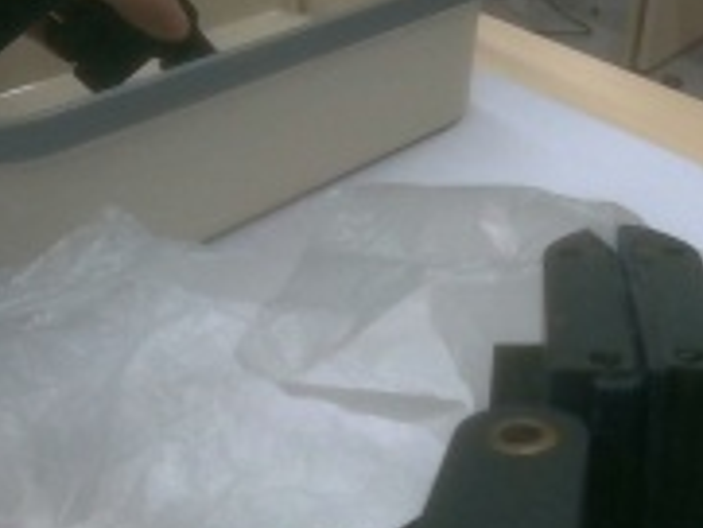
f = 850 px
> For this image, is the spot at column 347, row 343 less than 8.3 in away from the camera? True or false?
false
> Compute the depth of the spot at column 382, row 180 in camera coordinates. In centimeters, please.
around 42.2 cm
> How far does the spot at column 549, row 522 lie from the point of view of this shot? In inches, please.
around 2.3 in
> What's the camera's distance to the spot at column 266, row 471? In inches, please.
around 11.7 in
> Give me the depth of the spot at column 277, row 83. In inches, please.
around 14.3 in
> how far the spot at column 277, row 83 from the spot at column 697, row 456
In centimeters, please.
around 30.9 cm
